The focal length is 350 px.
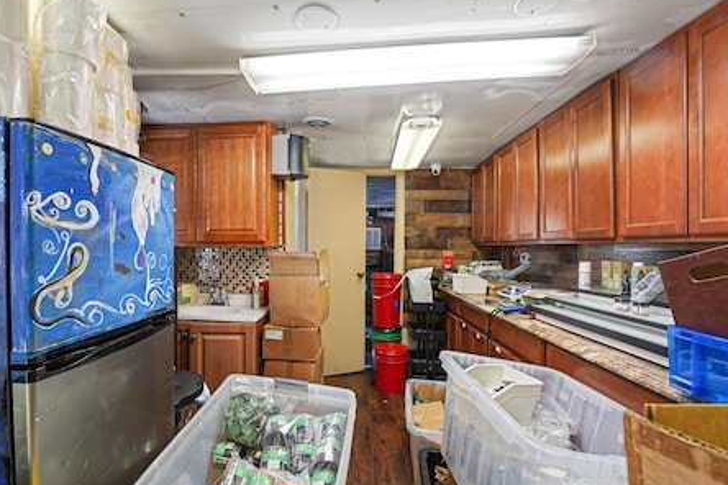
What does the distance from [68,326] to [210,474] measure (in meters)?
0.61

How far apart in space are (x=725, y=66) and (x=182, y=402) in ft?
8.55

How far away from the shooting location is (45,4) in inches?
33.5

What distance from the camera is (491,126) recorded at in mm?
2926

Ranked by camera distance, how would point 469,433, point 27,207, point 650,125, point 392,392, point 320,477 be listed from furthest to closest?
point 392,392
point 650,125
point 469,433
point 320,477
point 27,207

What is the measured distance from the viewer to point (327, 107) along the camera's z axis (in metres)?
2.40

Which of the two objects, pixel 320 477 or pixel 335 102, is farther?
pixel 335 102

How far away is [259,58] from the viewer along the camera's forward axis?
168 cm

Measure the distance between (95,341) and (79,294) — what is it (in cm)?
15

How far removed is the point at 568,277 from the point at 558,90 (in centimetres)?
166

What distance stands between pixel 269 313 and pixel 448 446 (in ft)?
5.99

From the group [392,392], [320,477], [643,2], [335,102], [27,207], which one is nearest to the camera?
[27,207]

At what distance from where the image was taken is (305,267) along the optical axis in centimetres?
261

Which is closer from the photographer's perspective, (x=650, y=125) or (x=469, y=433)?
(x=469, y=433)

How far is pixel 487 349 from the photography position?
8.61 feet

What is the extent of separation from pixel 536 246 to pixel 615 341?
2.21 meters

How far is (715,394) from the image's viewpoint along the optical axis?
1.00 metres

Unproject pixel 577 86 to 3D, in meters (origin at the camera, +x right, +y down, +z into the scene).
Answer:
(1.27, -0.95, 2.27)

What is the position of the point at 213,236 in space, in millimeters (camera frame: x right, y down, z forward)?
(-1221, -40, 2658)

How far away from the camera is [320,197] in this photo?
388 centimetres

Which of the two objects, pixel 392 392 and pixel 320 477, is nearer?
pixel 320 477

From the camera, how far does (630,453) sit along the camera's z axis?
465 millimetres

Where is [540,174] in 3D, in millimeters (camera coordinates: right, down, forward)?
(1345, -525, 2877)
